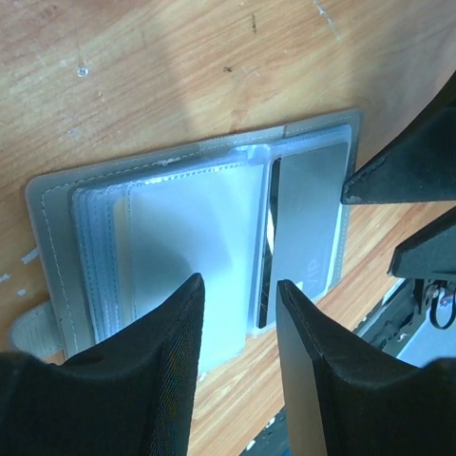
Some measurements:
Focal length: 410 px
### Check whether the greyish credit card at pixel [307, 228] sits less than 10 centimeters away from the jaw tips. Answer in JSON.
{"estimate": true}

